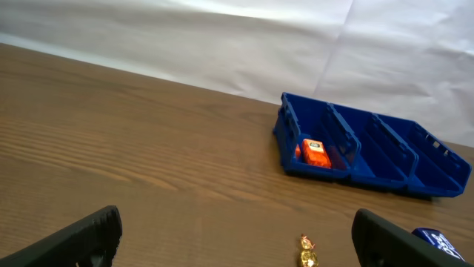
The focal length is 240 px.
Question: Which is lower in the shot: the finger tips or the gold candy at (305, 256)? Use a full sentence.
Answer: The gold candy at (305, 256) is lower in the shot.

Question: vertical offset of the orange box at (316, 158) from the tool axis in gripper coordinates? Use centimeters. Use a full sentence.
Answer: For the arm to point straight at the orange box at (316, 158), its up/down shift in the gripper's frame is 13.8 cm down.

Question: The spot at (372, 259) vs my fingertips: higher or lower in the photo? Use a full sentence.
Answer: The spot at (372, 259) is lower in the photo.

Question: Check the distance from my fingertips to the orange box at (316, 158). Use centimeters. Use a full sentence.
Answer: The gap between the jaw tips and the orange box at (316, 158) is about 33.0 cm.

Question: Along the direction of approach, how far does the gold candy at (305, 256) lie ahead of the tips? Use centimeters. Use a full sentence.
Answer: Ignoring sideways offset, the gold candy at (305, 256) is ahead of the fingertips along the gripper's axis by 11.1 cm.

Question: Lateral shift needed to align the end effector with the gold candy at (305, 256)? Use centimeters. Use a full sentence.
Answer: Measured left/right from the fingertips, the gold candy at (305, 256) sits 7.5 cm right.

